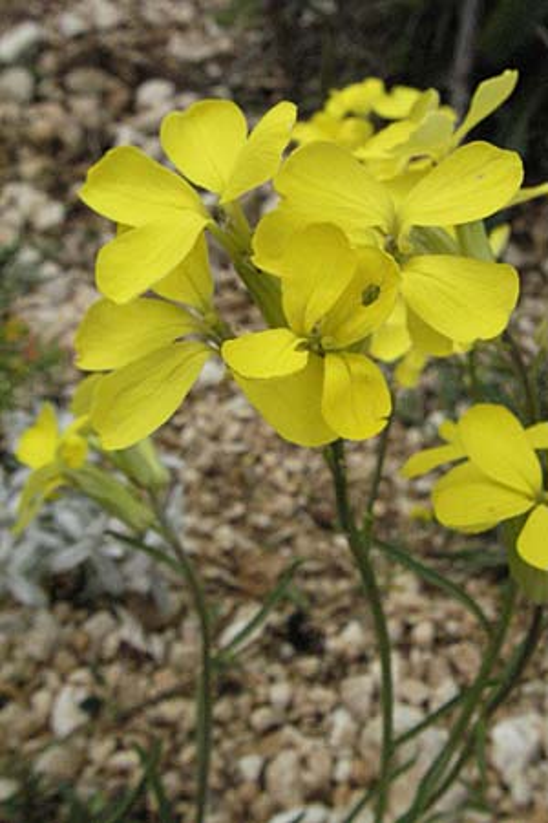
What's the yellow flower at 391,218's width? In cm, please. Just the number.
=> 2.0
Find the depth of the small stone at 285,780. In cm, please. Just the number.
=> 20.8
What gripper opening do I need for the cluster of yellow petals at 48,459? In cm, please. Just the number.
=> 0.7
